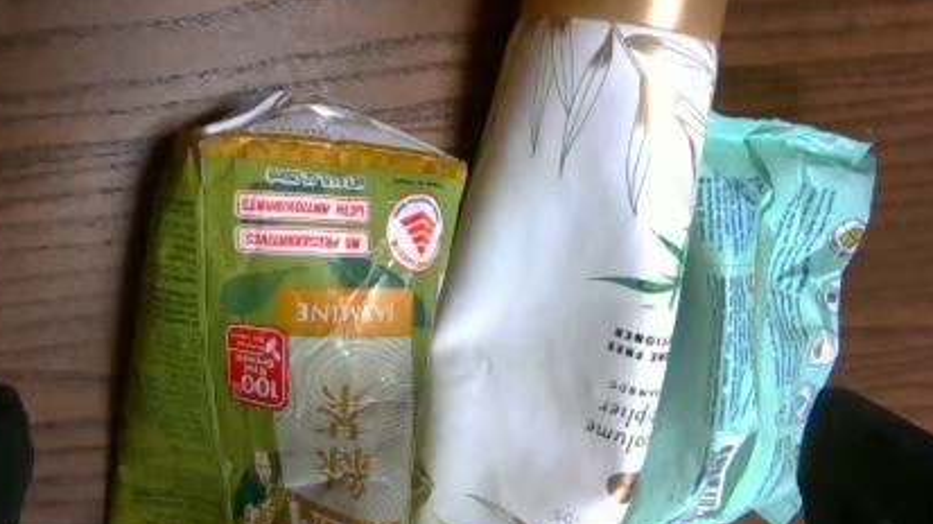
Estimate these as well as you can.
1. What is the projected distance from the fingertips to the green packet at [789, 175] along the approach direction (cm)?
11.3 centimetres in the pointing direction.
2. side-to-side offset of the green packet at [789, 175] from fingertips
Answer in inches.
It's 4.3 inches to the right.
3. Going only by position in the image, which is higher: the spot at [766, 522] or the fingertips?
The fingertips are higher in the image.
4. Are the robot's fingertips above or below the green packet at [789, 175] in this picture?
In the picture, the robot's fingertips are below the green packet at [789, 175].
